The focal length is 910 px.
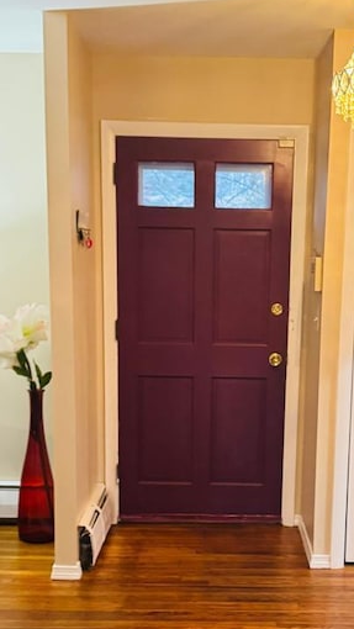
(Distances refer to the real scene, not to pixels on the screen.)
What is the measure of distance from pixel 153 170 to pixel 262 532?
2004 mm

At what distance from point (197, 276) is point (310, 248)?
61 centimetres

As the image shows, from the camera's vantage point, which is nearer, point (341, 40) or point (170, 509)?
point (341, 40)

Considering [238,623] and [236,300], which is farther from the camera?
[236,300]

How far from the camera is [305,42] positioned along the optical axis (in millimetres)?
4483

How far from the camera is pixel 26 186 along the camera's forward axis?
5.16 meters

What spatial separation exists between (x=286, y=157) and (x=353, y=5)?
1183mm

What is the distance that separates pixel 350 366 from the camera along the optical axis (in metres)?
4.33

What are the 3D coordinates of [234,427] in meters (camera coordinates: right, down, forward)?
(0.32, 0.62, 4.99)

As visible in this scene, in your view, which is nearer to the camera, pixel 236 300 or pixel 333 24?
pixel 333 24

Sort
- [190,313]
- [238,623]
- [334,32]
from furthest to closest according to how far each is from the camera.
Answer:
1. [190,313]
2. [334,32]
3. [238,623]

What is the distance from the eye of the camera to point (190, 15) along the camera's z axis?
4022 millimetres

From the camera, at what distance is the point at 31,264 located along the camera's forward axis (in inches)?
203

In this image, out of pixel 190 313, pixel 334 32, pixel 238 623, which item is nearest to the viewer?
pixel 238 623

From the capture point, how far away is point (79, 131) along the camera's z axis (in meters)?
4.41

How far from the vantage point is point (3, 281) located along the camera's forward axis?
5.19m

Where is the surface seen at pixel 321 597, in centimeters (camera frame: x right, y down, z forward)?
(63, 124, 387)

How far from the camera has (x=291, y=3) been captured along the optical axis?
12.4 ft

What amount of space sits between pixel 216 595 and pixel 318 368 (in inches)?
48.0

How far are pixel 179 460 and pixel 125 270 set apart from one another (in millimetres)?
1071

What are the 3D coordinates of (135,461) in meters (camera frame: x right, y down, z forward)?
(-0.23, 0.82, 5.04)

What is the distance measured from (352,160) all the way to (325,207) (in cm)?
24

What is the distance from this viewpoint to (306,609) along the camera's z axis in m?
3.72
